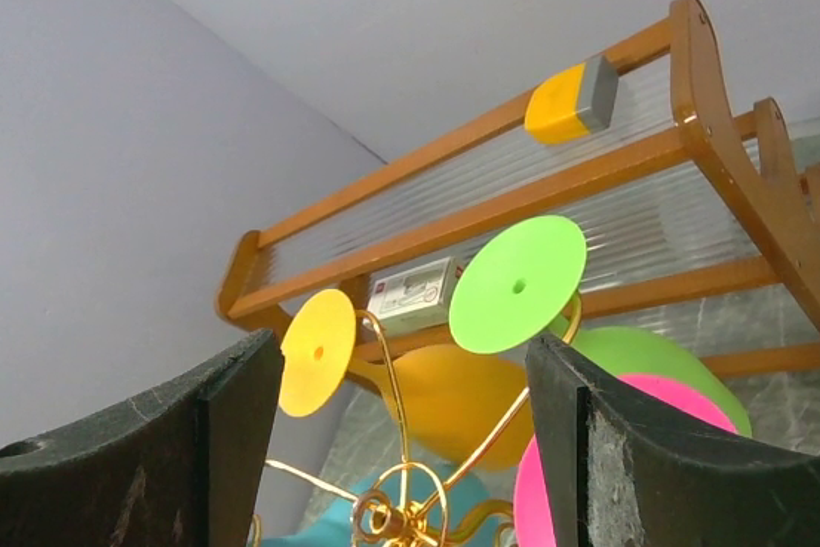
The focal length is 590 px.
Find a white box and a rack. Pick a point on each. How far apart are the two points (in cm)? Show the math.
White box: pixel (410, 300), depth ≈ 56.5 cm
Rack: pixel (620, 177), depth ≈ 30.6 cm
Gap in the image plane ≈ 14.1 cm
Depth gap = 56.5 − 30.6 = 25.9 cm
Total distance = √(gap in the image plane² + depth gap²) = √(14.1² + 25.9²) = 29.5 cm
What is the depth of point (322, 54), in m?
0.769
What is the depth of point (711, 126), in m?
0.283
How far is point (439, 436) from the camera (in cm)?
34.8
